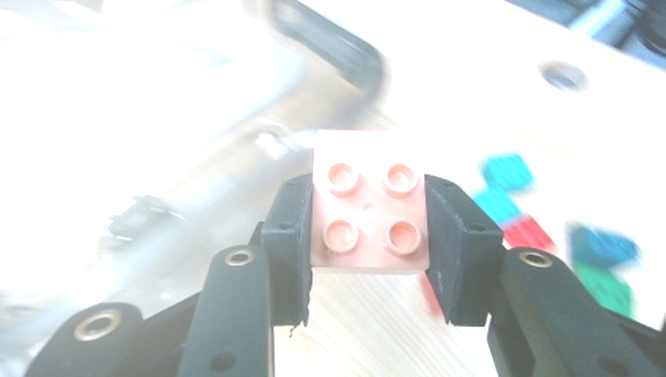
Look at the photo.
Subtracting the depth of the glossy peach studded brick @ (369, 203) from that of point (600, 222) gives 7.1 in.
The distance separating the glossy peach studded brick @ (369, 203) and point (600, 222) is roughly 11.0 in.
